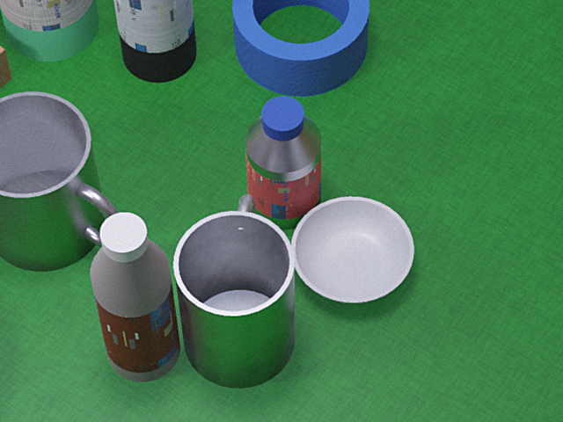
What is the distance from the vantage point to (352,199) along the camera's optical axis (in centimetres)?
131.9

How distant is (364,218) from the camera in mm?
1325

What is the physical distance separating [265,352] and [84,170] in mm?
181

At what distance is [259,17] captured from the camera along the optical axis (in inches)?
56.14

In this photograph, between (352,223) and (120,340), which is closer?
(120,340)

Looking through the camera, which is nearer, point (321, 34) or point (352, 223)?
point (352, 223)

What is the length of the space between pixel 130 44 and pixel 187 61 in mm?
53

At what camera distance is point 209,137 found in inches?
54.29

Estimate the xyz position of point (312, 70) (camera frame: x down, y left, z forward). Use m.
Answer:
(-0.109, -0.024, 1.370)

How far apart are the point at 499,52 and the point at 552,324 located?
0.249 meters

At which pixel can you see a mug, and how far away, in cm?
(40, 163), 135.1 cm

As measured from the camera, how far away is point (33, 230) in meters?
1.267

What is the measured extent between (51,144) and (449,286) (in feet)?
1.037

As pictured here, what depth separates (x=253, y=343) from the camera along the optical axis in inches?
47.61

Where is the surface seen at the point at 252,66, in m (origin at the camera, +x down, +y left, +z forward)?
(-0.114, 0.023, 1.392)

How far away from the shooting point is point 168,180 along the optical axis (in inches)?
53.48

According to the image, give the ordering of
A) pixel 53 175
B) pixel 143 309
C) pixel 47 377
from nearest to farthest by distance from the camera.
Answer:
pixel 143 309
pixel 47 377
pixel 53 175

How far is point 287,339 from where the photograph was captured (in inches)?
48.98
